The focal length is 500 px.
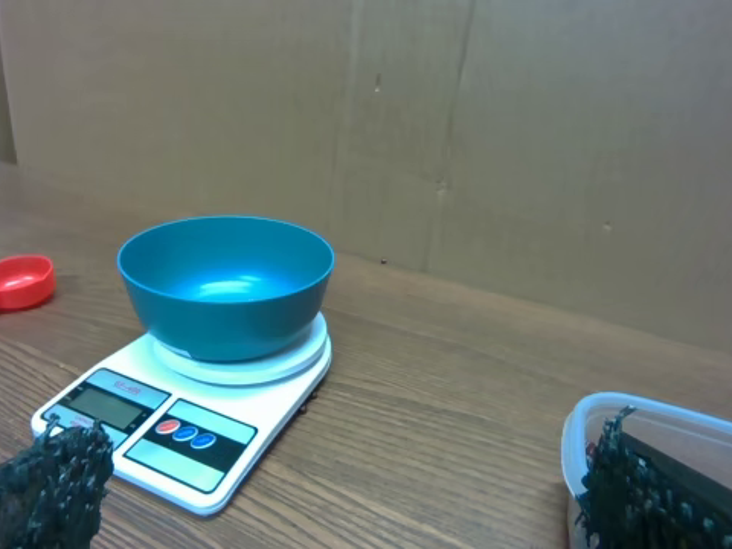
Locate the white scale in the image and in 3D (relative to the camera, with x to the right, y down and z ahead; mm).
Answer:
(168, 427), at (-132, 102, 327)

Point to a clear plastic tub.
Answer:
(664, 443)

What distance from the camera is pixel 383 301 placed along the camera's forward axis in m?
0.569

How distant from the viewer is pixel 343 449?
0.355m

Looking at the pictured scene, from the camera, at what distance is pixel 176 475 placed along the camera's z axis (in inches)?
11.73

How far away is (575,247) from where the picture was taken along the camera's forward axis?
1.897 feet

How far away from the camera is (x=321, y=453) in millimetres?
347

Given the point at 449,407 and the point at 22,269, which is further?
the point at 22,269

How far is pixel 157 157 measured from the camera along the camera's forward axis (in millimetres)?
767

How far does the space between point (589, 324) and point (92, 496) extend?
0.576 metres

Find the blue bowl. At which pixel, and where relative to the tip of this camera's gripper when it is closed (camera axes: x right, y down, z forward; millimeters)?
(226, 285), offset (-126, -24, 360)

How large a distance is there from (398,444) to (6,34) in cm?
92.7

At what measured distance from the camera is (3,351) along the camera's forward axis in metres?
0.408

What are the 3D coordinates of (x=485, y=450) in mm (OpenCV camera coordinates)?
(89, 131, 370)

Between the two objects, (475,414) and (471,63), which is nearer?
(475,414)

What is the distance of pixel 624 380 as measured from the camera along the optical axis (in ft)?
1.560

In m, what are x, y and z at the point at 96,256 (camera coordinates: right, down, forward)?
(-0.328, -0.021, 0.592)

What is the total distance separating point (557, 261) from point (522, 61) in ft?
0.750

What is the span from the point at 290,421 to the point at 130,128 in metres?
0.611

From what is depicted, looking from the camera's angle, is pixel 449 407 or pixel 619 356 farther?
pixel 619 356
